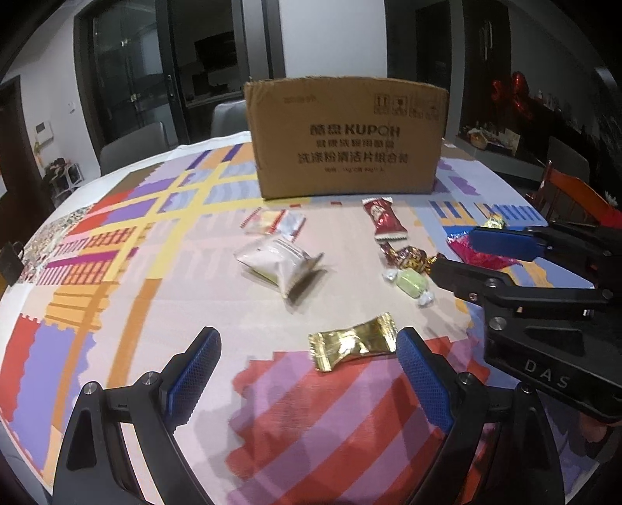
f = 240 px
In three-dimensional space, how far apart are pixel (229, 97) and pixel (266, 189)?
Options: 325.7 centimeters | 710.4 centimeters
325.7 centimeters

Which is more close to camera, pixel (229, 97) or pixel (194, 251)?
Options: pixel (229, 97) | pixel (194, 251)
pixel (194, 251)

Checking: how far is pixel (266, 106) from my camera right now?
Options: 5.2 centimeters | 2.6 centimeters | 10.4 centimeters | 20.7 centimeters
20.7 centimeters

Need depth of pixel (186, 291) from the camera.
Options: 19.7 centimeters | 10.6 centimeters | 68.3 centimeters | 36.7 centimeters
19.7 centimeters

